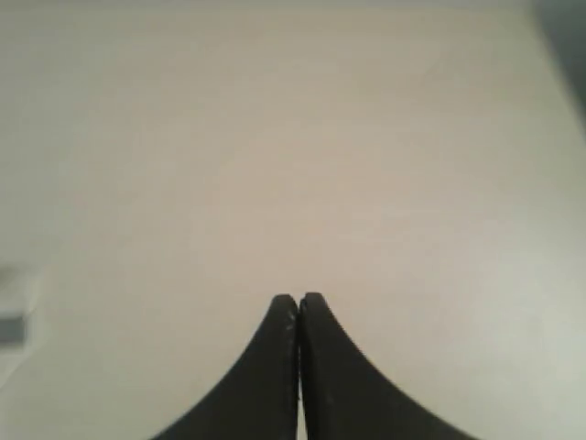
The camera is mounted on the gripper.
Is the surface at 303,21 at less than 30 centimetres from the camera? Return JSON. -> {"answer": false}
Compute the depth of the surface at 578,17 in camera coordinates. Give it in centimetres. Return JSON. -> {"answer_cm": 56.7}
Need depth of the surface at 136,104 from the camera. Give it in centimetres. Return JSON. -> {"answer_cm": 44.5}
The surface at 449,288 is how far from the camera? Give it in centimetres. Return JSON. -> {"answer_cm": 41.3}
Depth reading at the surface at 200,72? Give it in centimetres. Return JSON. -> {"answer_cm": 47.0}
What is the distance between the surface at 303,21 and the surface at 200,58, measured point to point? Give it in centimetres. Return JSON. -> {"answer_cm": 12.7}
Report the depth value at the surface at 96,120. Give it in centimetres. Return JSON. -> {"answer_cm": 43.3}
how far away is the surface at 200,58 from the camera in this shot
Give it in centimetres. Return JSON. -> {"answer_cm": 47.7}
